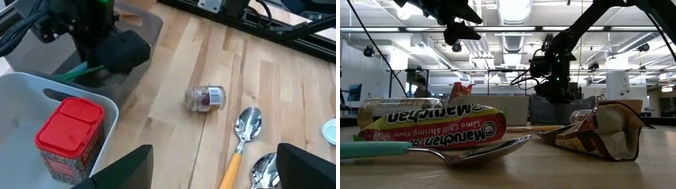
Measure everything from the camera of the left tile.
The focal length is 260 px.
Prompt: Which has the lower depth value, the red container located at 70,136 or the surface at 119,153?
Response: red container located at 70,136

Prompt: Is the surface at 234,41 nearer the camera than the orange-handled spoon located at 235,159, or is it the reverse?
Response: orange-handled spoon located at 235,159

Prompt: Say how far the orange-handled spoon located at 235,159 is from the red container located at 70,136. Give it in cm.
Response: 22.4

